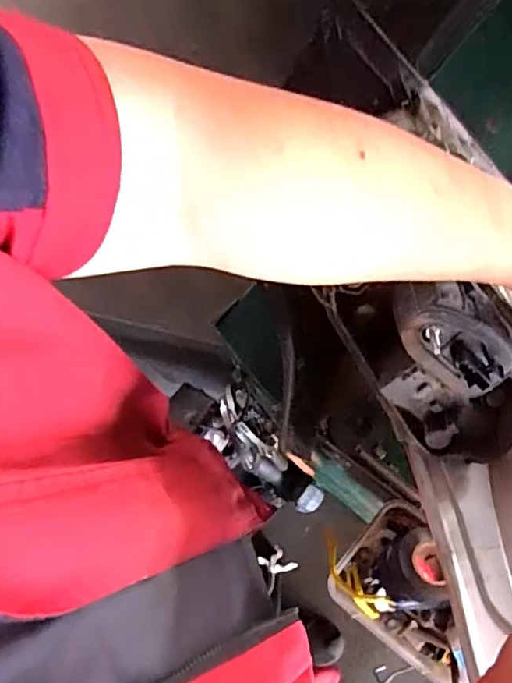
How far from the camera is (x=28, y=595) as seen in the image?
23.8cm

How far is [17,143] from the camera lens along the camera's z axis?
0.820 feet

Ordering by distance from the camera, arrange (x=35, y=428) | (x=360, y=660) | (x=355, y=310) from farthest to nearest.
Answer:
(x=360, y=660), (x=355, y=310), (x=35, y=428)

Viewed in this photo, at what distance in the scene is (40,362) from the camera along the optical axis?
0.270 metres

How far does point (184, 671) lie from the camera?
304 millimetres

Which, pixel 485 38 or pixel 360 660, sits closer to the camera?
pixel 485 38

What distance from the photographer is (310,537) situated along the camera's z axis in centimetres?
132.3

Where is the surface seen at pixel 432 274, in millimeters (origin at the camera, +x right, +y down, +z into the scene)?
(103, -36, 345)

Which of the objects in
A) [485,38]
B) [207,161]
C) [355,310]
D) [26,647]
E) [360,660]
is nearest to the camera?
[26,647]

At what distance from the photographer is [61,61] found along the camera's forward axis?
0.891 ft

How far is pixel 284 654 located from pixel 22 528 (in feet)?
0.694

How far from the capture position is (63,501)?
0.261 meters

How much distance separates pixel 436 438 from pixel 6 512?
0.314 m

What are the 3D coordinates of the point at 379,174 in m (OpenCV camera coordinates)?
(0.063, -0.079, 0.304)

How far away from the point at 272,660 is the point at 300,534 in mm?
1009

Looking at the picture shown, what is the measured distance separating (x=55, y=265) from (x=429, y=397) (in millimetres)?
282

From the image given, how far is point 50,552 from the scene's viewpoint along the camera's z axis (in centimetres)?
24.9

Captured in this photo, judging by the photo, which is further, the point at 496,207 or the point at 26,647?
the point at 496,207

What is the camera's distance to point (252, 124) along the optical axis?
305 millimetres

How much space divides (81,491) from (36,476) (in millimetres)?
23

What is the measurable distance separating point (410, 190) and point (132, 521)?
212 mm

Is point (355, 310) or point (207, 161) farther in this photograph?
point (355, 310)

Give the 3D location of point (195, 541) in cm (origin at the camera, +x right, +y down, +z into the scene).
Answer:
(-3.4, 11.9, 34.9)
